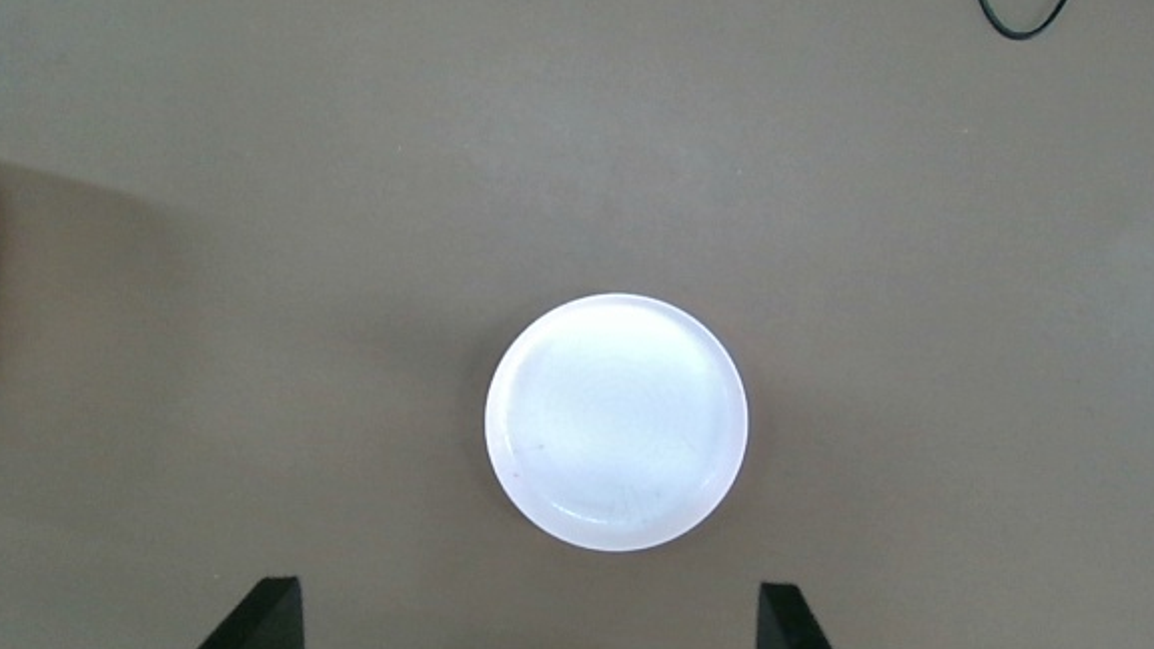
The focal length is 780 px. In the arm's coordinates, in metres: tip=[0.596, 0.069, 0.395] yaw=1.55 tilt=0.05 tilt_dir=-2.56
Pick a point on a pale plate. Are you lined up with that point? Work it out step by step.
Pale plate: at (620, 419)
Where the gripper would land: (584, 363)
Offset right in the image ≈ 0.025 m
Offset up in the image ≈ -0.041 m
Image right, in the arm's axes = (cos(yaw), sin(yaw)) = (cos(1.55), sin(1.55)) = (0.021, 1.000)
Image up, in the arm's axes = (-sin(yaw), cos(yaw)) = (-1.000, 0.021)
Move = offset right × image right + offset up × image up = 0.025 × (0.021, 1.000) + (-0.041) × (-1.000, 0.021) = (0.042, 0.024) m
New position = tip + move = (0.596, 0.069) + (0.042, 0.024) = (0.638, 0.093) m
Length of the move = √(0.042² + 0.024²) = 0.048 m
Lined up (within 0.02 m)? 0.048 ≥ 0.02, so no
